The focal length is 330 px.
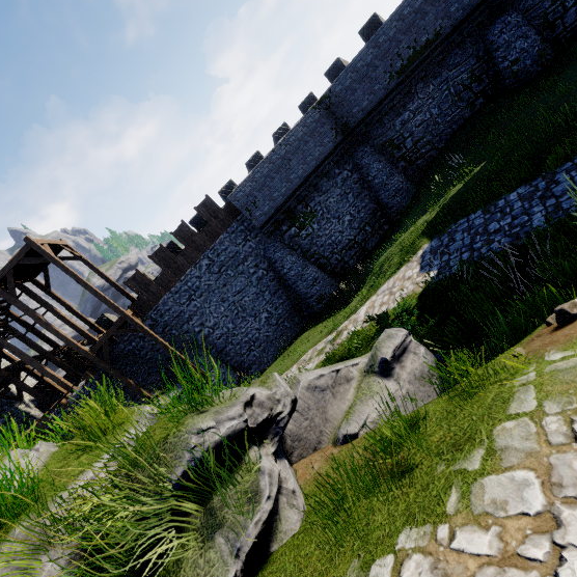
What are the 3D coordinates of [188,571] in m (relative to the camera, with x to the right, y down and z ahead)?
(-0.79, 2.23, 2.52)

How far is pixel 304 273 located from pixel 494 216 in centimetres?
1195

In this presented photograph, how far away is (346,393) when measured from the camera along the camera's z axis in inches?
188

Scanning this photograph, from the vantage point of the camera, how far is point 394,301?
34.6 ft

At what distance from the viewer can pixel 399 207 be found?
21131mm

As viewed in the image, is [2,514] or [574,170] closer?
[2,514]

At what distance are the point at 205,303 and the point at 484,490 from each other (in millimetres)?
19710

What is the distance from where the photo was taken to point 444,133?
64.9 ft

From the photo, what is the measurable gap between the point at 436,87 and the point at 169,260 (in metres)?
17.8

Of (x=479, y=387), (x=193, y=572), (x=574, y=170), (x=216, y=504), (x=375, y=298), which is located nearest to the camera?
(x=193, y=572)

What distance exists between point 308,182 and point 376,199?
4868mm

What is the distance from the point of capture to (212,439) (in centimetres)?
297

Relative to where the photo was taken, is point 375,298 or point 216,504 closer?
point 216,504

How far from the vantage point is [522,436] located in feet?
7.28

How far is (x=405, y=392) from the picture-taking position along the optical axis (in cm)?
450

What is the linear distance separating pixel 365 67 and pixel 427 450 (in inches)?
832

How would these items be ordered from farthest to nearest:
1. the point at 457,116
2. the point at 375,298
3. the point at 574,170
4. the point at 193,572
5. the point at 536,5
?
the point at 457,116, the point at 536,5, the point at 375,298, the point at 574,170, the point at 193,572

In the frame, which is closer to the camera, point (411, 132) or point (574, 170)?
point (574, 170)

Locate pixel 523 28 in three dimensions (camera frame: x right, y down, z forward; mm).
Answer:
(10725, -11843, 15710)

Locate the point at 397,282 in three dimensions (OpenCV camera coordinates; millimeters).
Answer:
(3721, -182, 11336)

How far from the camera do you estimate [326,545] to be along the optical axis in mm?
2544

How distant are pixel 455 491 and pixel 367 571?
750 millimetres

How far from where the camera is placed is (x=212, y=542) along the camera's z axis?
262 cm
